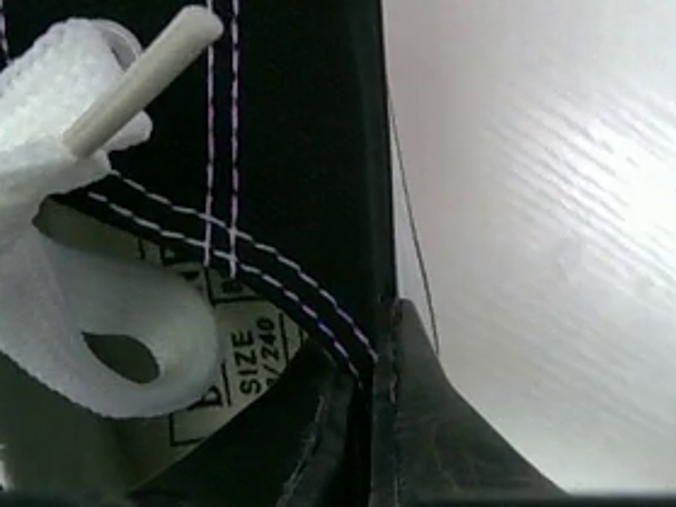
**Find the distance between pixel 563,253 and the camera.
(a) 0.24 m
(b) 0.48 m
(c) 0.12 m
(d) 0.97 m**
(a)

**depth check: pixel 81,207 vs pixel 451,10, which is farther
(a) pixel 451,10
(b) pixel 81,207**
(a)

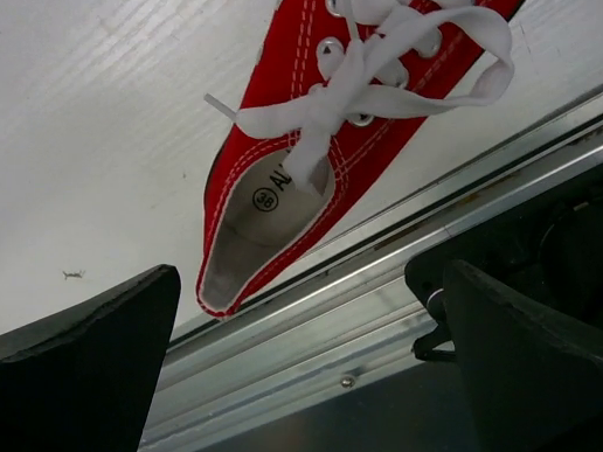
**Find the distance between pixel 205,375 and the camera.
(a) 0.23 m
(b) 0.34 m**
(b)

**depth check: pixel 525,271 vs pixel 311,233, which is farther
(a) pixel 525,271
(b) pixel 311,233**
(a)

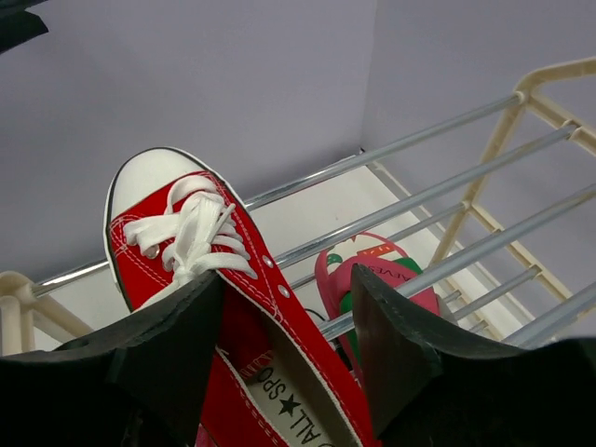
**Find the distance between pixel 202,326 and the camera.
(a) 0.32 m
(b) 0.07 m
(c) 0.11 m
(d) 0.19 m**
(c)

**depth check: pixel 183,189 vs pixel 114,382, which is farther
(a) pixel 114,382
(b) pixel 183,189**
(b)

